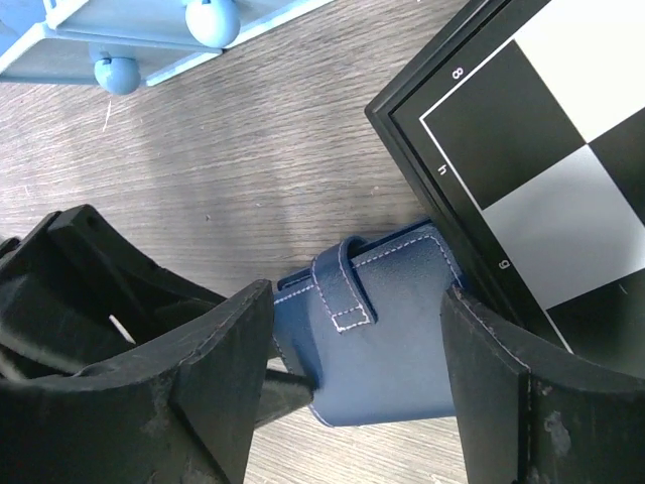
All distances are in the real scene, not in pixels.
1. Can you measure point <448, 346> to point <272, 123>? Answer in a sentence.
Point <272, 123> lies at a distance from point <448, 346> of about 134 millimeters.
2. Estimate the camera's range to point <509, 357>. Tell me briefly.
The camera is separated from point <509, 357> by 80 millimeters.
3. Estimate how far point <278, 314> lies from point <509, 357> in the physical scene. Answer in a sentence.
The actual distance between point <509, 357> and point <278, 314> is close to 135 millimeters.
4. Less than 200 millimeters between the lens and point <448, 346>?
Yes.
5. Check which of point <20, 293> and point <272, 123> is farther from the camera. Answer in a sentence.
Comparing point <20, 293> with point <272, 123>, the object at greater depth is point <272, 123>.
6. From the camera's point of view, which is nearer: point <278, 314> or point <531, 112>? Answer in a sentence.
Comparing point <278, 314> with point <531, 112>, the nearer to the camera is point <531, 112>.
7. How far into the scene is point <394, 329>, counting from the camera? Tell me briefly.
Point <394, 329> has a depth from the camera of 164 millimeters.
8. Estimate how far point <20, 293> lies from point <531, 112> in the physical scene. Tell me briefly.
Straight-line distance, point <531, 112> to point <20, 293>: 168 millimeters.
